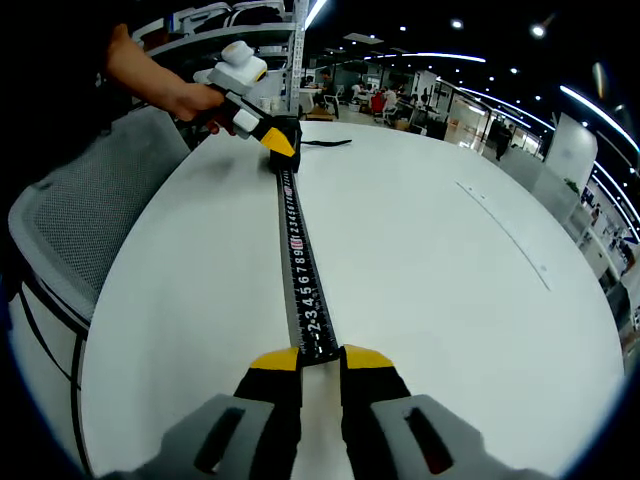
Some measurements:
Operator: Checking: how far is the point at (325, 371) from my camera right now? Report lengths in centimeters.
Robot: around 12.4 cm
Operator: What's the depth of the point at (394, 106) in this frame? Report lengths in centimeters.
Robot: around 400.3 cm
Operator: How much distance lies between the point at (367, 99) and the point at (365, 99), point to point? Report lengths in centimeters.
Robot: around 5.3 cm
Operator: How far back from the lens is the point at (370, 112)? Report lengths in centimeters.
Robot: around 446.4 cm
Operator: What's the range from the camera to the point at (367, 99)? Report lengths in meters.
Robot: around 4.373 m
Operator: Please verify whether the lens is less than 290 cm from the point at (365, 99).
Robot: no
